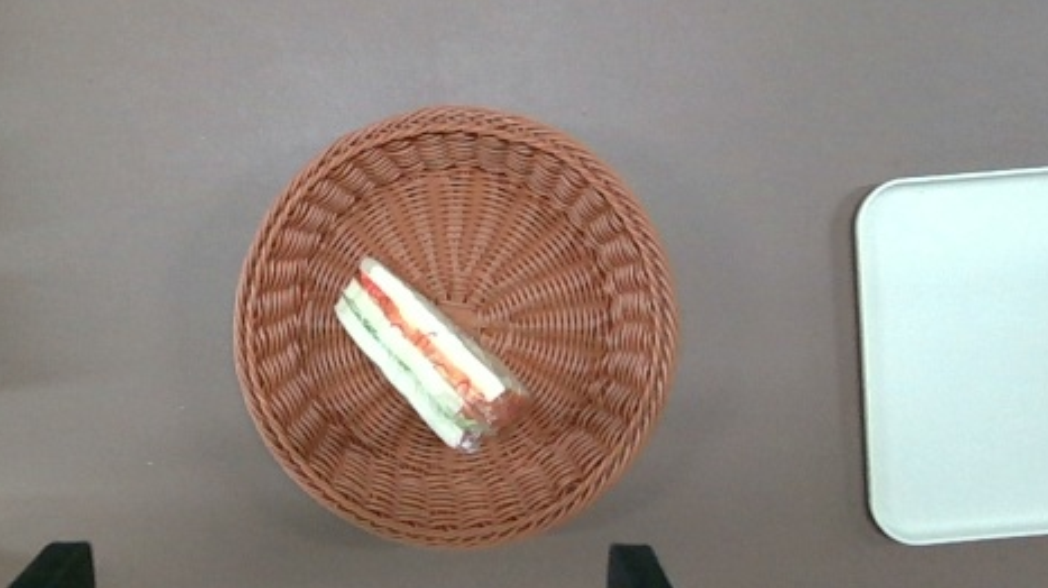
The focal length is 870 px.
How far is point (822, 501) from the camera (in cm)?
63.2
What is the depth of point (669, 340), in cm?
57.1
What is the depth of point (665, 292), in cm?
56.9
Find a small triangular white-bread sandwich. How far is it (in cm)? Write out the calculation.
Pixel: (425, 348)
Edges: (391, 382), (450, 323)
Apparent size = √((450 - 391)² + (382 - 323)²) = 83 px
True size ≈ 5.2 cm
Distance from the camera = focal length · true size / apparent size = 870 · 5.2 / 83 = 54.5 cm
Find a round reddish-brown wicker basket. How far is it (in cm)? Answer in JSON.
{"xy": [600, 254], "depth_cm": 61.0}
